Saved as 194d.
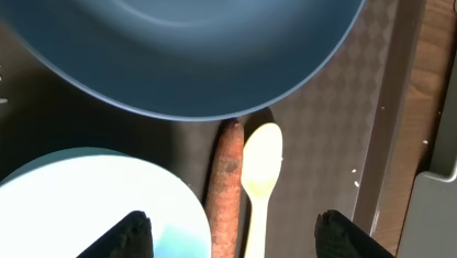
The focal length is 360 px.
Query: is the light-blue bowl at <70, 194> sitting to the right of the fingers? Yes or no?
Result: no
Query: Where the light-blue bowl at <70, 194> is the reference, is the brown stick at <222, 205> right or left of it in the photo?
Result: right
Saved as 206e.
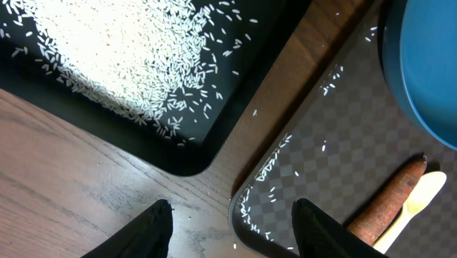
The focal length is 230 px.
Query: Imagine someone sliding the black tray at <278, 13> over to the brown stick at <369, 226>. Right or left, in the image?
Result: right
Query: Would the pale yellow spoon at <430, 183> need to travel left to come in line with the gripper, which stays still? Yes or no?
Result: yes
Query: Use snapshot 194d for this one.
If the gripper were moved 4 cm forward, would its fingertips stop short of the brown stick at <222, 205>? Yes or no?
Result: yes
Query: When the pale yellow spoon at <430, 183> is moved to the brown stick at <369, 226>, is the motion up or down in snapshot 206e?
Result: down
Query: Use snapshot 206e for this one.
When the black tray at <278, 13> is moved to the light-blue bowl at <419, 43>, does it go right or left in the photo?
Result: right
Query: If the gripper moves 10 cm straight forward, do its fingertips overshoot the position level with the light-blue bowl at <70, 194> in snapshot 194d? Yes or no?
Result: yes
